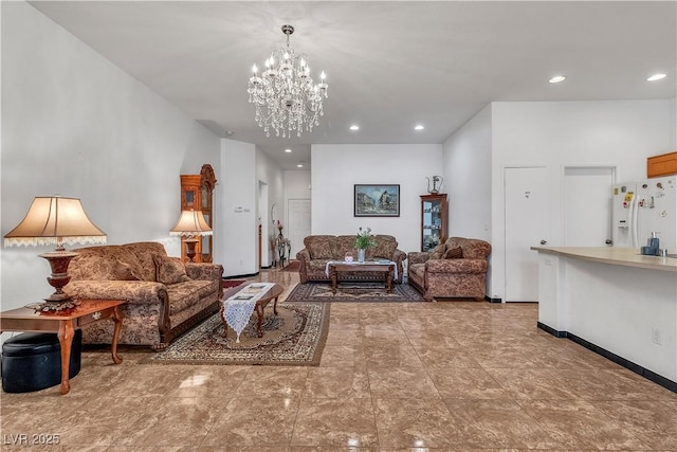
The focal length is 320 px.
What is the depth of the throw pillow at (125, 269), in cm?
308.0
